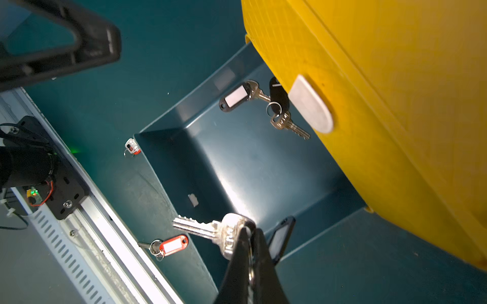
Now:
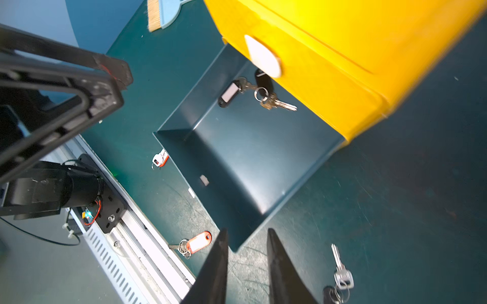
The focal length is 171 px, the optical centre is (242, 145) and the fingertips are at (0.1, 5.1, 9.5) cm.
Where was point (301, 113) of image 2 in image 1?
[314, 145]
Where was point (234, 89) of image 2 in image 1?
[241, 93]
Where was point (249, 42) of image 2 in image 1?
[297, 81]
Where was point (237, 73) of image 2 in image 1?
[248, 74]
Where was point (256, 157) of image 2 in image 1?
[254, 180]
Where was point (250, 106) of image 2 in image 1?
[257, 119]
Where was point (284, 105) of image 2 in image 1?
[296, 129]
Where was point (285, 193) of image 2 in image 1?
[279, 224]
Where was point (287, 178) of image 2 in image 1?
[284, 209]
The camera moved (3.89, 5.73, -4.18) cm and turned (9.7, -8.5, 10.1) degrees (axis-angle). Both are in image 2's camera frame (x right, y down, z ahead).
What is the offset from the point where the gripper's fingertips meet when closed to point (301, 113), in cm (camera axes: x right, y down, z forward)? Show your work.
In image 1: (314, 145)
Lens distortion: small
Without the rotation = (314, 145) rotated by (-9.7, 8.5, -10.1) degrees = (348, 159)
Parallax in x = 348 - 301 = 47 px
Pixels from centre = 348 - 242 = 106 px
Depth = (focal length × move right - pixels from centre × move ahead) / parallax = (171 × 3.89 - 106 × (-4.18)) / 47 = (665.19 - (-443.08)) / 47 = 1108.27 / 47 = 23.6 cm
Right of the camera ≈ 8.2 cm
Down from the camera ≈ -4.1 cm
From the fingertips = (right, down, depth) - fingertips = (8.2, -4.1, 23.6) - (0.1, 5.1, 9.5) = (8.1, -9.2, 14.1) cm
Is that point where the fingertips would close? no
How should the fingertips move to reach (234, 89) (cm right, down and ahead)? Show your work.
In image 1: (241, 93)
Lens distortion: small
Without the rotation = (241, 93) rotated by (-9.7, 8.5, -10.1) degrees = (260, 122)
Parallax in y = 122 - 89 = 33 px
Pixels from centre = 122 - 145 = -23 px
Depth = (focal length × move down - pixels from centre × move ahead) / parallax = (171 × 5.73 - (-23) × (-4.18)) / 33 = (979.83 - 96.14) / 33 = 883.69 / 33 = 26.8 cm
Right of the camera ≈ -1.3 cm
Down from the camera ≈ -8.3 cm
From the fingertips = (right, down, depth) - fingertips = (-1.3, -8.3, 26.8) - (0.1, 5.1, 9.5) = (-1.4, -13.4, 17.3) cm
Is that point where the fingertips would close? no
